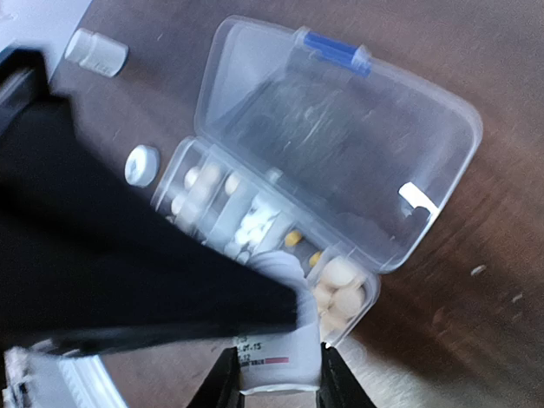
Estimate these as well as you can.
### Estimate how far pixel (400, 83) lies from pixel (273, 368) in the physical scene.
12.4 cm

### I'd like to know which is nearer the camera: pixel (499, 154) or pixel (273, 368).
Pixel (273, 368)

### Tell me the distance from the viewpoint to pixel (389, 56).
12.1 cm

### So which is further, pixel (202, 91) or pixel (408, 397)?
Pixel (202, 91)

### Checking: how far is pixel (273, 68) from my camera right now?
15.4 cm

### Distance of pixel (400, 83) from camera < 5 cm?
No

